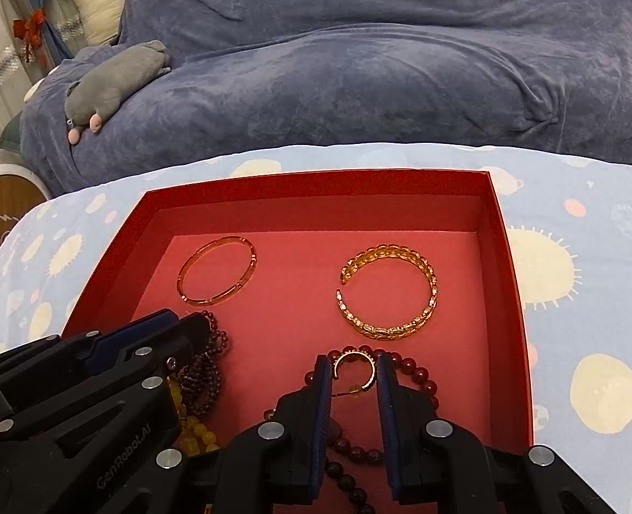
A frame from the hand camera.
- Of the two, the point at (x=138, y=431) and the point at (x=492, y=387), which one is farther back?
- the point at (x=492, y=387)
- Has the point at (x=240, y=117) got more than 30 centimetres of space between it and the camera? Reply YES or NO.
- YES
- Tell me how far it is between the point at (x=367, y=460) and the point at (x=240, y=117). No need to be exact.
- 74 centimetres
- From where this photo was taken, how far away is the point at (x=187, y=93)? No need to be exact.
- 76 centimetres
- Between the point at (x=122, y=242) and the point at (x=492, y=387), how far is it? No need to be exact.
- 25 centimetres
